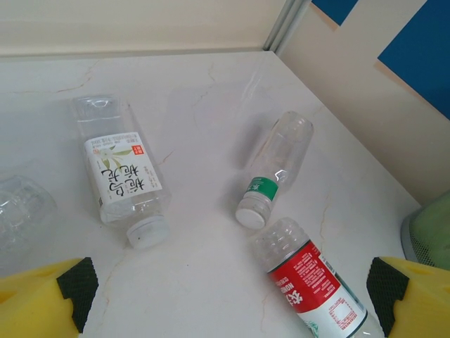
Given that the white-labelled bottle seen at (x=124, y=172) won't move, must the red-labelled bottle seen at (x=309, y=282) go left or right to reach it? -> left
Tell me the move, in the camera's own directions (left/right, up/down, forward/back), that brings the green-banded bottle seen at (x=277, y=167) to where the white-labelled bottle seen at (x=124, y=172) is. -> 17.3 centimetres to the left, 0.5 centimetres down, 8.0 centimetres back
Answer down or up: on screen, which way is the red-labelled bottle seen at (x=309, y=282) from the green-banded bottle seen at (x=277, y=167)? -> down
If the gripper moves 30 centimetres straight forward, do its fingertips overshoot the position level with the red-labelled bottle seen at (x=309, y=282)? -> yep
